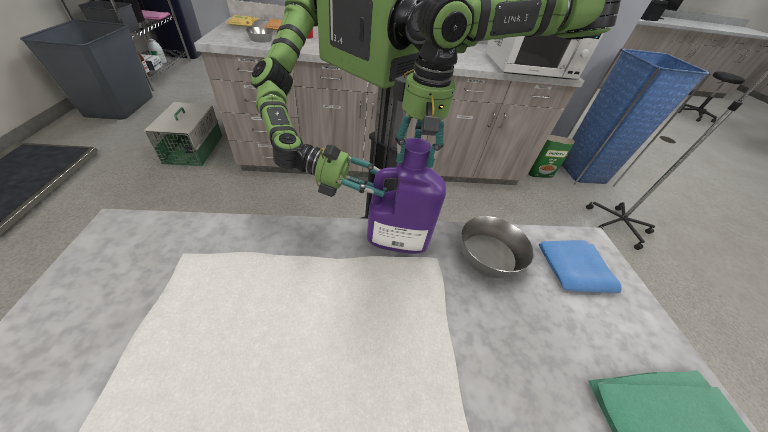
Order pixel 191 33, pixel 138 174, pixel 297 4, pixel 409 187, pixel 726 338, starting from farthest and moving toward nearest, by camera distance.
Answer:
1. pixel 191 33
2. pixel 138 174
3. pixel 726 338
4. pixel 297 4
5. pixel 409 187

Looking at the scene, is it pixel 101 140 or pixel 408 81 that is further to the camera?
pixel 101 140

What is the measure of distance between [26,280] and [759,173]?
6227 millimetres

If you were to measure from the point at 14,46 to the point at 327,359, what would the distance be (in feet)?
11.514

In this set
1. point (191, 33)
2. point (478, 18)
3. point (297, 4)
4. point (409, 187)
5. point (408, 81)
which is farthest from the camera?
point (191, 33)

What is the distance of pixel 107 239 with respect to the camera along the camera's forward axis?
676 millimetres

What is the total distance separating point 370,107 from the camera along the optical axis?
1908 millimetres

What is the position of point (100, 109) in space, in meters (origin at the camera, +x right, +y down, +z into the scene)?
(-2.475, -0.930, 2.527)

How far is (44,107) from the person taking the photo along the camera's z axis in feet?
7.917

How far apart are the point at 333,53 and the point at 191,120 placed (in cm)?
190.6

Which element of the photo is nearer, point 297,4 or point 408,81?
point 408,81

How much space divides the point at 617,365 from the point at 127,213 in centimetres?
118.0

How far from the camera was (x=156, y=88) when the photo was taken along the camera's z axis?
3094mm

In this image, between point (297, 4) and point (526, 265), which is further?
point (297, 4)

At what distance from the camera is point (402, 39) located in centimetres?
72.3

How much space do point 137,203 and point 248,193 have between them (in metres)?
0.689

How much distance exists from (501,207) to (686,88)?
1483 mm

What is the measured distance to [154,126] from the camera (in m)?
2.085

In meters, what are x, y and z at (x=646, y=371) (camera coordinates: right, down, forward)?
(0.535, 0.317, 0.590)

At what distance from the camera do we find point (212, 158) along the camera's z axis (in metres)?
2.359

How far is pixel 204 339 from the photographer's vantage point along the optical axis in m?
0.542

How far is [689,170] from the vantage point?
304.5 centimetres

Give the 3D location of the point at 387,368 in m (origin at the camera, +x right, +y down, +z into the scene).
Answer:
(0.007, 0.284, 0.539)
